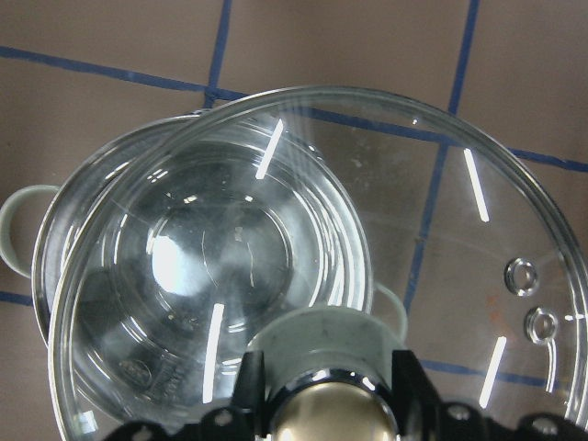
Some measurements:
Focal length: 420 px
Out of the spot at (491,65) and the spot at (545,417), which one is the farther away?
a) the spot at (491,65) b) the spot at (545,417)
a)
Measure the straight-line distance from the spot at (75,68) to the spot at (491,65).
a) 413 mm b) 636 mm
a)
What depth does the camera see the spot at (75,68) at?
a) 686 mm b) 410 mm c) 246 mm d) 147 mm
b)
